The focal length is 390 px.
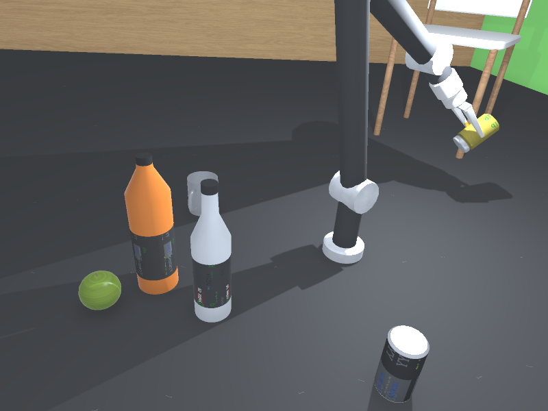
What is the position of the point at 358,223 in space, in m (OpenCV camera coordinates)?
(0.208, 0.045, 0.950)

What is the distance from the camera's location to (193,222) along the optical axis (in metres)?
1.102

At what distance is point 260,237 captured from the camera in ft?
3.470

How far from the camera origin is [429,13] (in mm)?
1836

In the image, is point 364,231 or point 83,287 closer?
point 83,287

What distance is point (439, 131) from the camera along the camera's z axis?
193.1 centimetres

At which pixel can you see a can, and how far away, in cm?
(401,363), 61.2 cm

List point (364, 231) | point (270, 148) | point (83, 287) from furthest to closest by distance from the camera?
point (270, 148), point (364, 231), point (83, 287)

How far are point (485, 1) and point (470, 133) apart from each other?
0.965 metres

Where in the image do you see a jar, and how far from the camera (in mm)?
(472, 136), 1118 mm

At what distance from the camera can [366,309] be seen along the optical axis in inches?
33.29

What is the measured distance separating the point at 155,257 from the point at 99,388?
25.4 cm

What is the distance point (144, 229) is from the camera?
0.762 m

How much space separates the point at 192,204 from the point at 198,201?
0.089ft

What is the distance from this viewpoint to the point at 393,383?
0.638 m

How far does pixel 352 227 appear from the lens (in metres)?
0.946

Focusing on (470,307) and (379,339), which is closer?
(379,339)

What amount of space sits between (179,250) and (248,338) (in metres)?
0.330

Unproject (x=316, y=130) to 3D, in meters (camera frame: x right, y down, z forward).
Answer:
(0.203, -0.355, 1.834)

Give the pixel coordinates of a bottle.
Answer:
[151,227]
